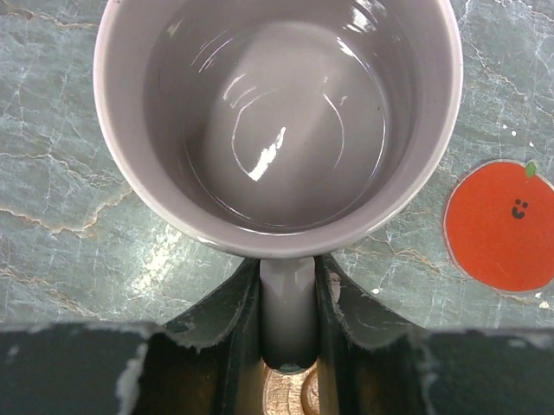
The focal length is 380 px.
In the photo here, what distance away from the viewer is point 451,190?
225mm

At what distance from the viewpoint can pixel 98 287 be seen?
8.51 inches

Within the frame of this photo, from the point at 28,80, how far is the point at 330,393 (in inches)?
9.16

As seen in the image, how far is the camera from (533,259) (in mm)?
226

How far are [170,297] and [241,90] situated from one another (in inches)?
4.93

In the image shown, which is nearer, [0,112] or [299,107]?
[299,107]

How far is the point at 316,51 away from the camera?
0.161m

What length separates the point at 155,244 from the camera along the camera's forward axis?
0.715 feet

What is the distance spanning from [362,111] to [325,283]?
3.45 inches

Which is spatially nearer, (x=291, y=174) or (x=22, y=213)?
(x=291, y=174)

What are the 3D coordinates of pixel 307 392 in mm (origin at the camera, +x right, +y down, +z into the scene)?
(18, 106, 213)

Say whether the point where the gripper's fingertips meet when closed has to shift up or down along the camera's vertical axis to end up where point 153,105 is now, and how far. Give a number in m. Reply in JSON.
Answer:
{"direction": "up", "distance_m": 0.053}

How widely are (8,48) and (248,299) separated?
219mm

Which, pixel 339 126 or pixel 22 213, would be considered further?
pixel 22 213

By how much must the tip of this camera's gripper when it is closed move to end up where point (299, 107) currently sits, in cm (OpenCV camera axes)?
(0.5, -6.4, 1.7)

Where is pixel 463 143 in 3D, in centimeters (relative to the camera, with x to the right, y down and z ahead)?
(11.6, -4.0, 22.6)

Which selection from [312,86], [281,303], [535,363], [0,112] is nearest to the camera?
[535,363]

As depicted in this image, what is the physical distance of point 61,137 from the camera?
0.216m

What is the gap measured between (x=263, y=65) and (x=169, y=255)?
0.391ft

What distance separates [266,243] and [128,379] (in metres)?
0.077

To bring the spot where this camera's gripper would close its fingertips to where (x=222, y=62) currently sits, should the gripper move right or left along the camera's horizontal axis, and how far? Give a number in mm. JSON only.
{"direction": "left", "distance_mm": 28}

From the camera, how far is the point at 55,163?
21.6 centimetres

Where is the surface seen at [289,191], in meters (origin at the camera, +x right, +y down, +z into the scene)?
(0.006, -0.007, 0.168)

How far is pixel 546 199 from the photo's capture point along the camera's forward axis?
0.227 meters

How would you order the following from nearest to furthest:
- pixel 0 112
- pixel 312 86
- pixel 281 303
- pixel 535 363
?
pixel 535 363
pixel 281 303
pixel 312 86
pixel 0 112

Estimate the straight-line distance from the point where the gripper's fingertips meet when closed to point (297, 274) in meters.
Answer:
0.039

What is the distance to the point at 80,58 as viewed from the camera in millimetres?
217
